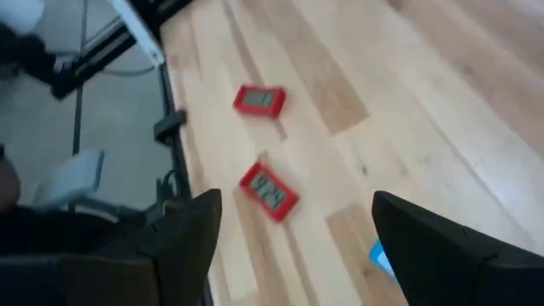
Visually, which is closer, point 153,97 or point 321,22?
point 321,22

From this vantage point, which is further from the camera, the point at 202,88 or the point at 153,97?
the point at 153,97

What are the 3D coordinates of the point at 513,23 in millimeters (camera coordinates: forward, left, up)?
(264, -232, 125)

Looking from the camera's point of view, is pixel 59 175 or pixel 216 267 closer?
pixel 216 267

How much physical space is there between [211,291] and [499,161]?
0.29 meters

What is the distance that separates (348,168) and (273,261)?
0.392 ft

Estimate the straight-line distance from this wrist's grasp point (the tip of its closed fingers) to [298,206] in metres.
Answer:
0.18

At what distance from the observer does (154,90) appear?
1.94 meters

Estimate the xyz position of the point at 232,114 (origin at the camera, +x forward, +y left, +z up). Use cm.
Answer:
(37.3, 5.4, 5.3)

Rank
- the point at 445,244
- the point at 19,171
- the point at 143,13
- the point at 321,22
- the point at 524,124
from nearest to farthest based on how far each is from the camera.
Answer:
1. the point at 445,244
2. the point at 524,124
3. the point at 321,22
4. the point at 143,13
5. the point at 19,171

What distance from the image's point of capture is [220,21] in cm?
46.4

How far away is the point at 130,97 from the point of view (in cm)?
204.1

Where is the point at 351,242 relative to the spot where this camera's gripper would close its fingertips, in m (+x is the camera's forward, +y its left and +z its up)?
(0.142, -0.061, -0.063)

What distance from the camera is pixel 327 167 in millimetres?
287

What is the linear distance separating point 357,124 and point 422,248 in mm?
228

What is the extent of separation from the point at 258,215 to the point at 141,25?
0.40 meters

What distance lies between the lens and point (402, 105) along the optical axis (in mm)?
279

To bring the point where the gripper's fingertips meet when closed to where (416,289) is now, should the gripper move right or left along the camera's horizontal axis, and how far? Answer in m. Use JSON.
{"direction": "right", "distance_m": 0.031}

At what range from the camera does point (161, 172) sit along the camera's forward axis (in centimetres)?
160.6

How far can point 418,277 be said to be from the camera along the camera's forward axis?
0.08 m

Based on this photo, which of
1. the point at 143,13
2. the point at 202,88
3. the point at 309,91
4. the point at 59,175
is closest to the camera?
the point at 309,91

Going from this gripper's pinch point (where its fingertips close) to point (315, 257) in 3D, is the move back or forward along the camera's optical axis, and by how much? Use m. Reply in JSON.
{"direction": "forward", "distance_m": 0.150}

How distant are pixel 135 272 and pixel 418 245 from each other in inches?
2.86

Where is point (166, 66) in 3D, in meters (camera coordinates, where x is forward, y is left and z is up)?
(0.484, 0.187, 0.153)

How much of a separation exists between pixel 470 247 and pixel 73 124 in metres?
2.76

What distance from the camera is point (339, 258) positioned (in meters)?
0.25

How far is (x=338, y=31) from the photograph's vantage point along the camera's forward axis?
35.0cm
